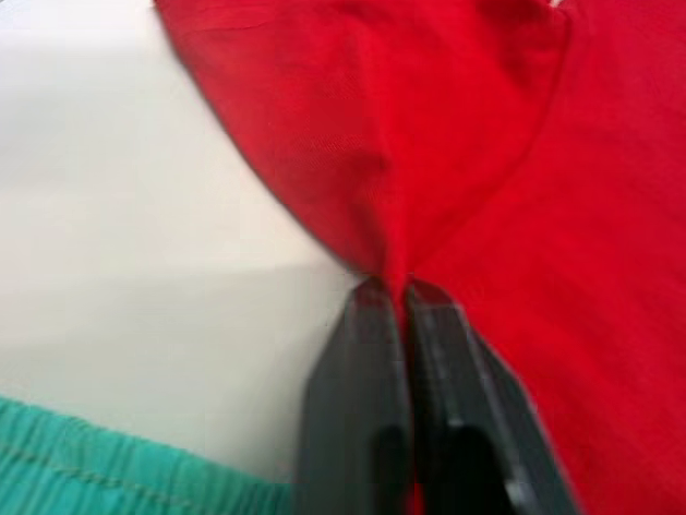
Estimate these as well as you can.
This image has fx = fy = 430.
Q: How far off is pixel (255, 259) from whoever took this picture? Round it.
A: 4in
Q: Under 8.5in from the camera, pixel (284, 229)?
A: yes
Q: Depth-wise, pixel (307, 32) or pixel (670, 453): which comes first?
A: pixel (670, 453)
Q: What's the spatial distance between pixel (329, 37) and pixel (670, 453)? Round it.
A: 5in
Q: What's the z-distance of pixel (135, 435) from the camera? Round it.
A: 3in
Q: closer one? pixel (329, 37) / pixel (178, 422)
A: pixel (178, 422)
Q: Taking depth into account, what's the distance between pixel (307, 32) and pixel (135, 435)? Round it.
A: 5in
